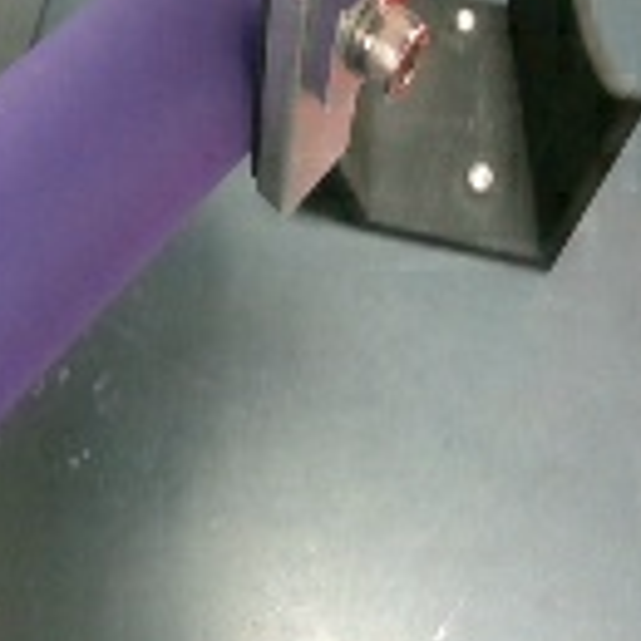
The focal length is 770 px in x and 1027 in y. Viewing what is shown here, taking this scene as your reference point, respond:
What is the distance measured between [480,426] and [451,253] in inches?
2.29

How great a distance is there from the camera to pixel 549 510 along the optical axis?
11.28 inches

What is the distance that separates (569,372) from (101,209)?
0.793ft

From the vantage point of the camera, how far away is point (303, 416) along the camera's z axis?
0.911 feet

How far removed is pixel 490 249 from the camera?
324mm

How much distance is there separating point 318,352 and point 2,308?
0.641 feet

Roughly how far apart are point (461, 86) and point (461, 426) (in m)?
0.128

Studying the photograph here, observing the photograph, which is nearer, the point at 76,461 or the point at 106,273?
the point at 106,273

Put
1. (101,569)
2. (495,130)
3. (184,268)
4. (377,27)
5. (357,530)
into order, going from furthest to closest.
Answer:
(495,130) → (184,268) → (357,530) → (101,569) → (377,27)

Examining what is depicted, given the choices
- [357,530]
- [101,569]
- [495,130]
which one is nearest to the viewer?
[101,569]

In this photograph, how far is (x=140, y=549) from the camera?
0.243 m

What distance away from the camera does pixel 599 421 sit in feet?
1.009

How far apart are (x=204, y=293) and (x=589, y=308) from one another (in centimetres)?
15.5

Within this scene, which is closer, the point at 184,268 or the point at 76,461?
the point at 76,461

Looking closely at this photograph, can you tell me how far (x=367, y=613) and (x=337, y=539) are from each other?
0.019 metres

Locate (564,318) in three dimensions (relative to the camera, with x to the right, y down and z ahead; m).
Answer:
(0.095, -0.002, 0.325)

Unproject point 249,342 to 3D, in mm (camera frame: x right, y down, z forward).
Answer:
(-27, 6, 285)

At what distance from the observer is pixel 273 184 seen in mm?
133

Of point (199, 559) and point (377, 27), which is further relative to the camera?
point (199, 559)

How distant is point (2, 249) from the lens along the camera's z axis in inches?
3.88

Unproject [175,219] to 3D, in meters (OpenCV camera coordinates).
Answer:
(-0.024, -0.012, 0.124)

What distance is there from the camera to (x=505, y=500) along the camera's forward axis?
284mm

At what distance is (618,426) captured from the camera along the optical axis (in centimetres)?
30.9
